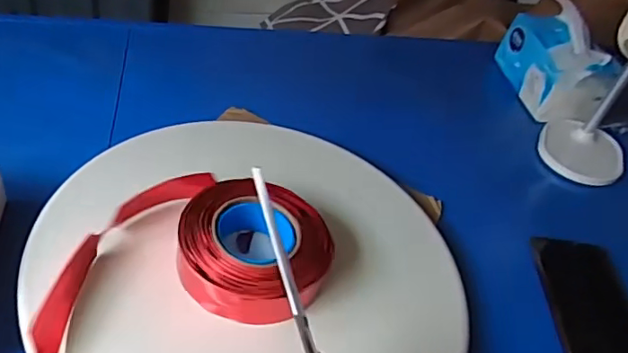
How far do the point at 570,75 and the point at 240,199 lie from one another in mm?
518

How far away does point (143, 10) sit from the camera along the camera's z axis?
1.310 metres

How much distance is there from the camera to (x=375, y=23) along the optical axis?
1.280m

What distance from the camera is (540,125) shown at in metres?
0.818

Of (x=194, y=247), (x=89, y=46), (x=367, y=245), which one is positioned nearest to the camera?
(x=194, y=247)

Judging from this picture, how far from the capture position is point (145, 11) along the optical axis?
1310 mm

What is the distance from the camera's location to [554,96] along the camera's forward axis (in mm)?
806

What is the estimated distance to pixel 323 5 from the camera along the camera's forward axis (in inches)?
58.54

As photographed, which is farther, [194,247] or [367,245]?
[367,245]

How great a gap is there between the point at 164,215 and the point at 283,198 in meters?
0.115

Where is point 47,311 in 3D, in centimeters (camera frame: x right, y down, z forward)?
(-21.3, 10.8, 39.5)

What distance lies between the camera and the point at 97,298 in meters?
0.444

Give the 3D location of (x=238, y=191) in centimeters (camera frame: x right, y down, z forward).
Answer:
(-7.4, 1.5, 50.7)

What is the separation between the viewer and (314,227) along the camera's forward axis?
1.648 feet

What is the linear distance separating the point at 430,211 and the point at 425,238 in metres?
0.083

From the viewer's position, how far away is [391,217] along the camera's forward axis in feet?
1.894

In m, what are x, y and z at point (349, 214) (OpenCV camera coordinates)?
(0.032, 0.040, 0.577)

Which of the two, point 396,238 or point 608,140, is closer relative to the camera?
point 396,238

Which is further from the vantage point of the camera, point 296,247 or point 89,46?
point 89,46

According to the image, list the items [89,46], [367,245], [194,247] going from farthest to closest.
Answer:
1. [89,46]
2. [367,245]
3. [194,247]

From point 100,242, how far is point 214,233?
0.359ft

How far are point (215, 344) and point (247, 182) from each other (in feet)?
0.522

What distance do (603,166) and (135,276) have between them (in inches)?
24.43
